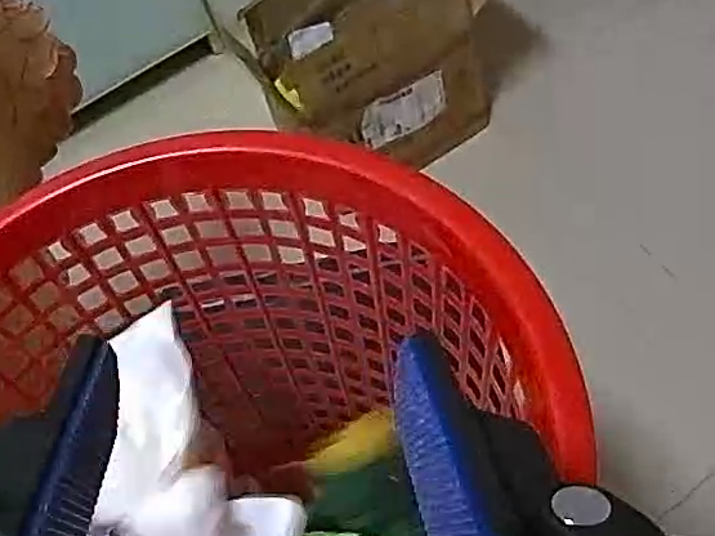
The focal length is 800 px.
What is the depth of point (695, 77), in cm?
102.2
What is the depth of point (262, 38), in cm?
101.4
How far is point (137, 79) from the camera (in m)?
1.385
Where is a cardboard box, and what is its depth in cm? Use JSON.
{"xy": [367, 53], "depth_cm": 93.5}
